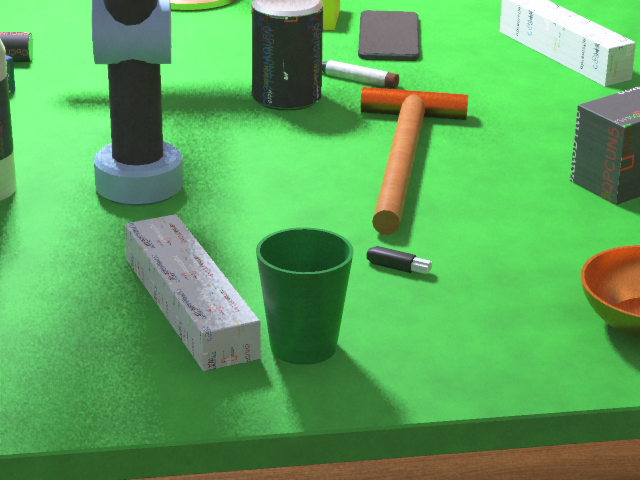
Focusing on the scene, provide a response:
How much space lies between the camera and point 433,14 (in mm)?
1915

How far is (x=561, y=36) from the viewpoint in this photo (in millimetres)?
1766

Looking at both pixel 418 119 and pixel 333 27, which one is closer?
pixel 418 119

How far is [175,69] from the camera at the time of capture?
174.7cm

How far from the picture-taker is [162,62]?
140.6cm

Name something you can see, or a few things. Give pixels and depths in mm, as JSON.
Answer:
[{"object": "marker", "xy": [360, 74], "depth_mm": 1714}, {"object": "box", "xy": [569, 40], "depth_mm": 1756}]

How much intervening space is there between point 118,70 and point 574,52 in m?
0.581

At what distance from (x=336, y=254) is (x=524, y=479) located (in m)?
1.417

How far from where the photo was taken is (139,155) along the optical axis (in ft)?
4.737

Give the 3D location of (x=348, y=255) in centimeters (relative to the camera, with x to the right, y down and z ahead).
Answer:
(2.2, 1.2, 120.6)

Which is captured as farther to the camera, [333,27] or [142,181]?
[333,27]

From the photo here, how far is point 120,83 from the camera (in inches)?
55.60

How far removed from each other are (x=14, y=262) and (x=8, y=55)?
0.453 m

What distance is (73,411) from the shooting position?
1.159 m

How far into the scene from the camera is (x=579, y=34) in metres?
1.738

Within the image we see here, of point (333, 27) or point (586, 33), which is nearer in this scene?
point (586, 33)

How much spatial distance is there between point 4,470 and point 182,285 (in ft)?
0.723

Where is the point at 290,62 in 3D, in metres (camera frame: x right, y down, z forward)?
(-0.030, -0.183, 1.621)
